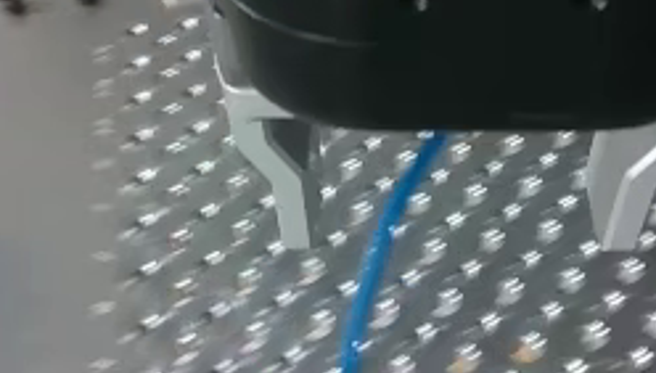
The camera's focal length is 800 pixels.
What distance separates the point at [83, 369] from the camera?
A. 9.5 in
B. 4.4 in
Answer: A. 9.5 in
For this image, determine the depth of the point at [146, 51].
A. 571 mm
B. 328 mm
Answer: B. 328 mm
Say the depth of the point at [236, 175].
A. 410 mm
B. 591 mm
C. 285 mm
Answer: C. 285 mm
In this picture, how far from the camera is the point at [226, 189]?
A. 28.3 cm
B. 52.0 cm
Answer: A. 28.3 cm
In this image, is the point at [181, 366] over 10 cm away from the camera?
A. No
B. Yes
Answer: B. Yes
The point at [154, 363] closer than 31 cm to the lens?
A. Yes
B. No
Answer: A. Yes
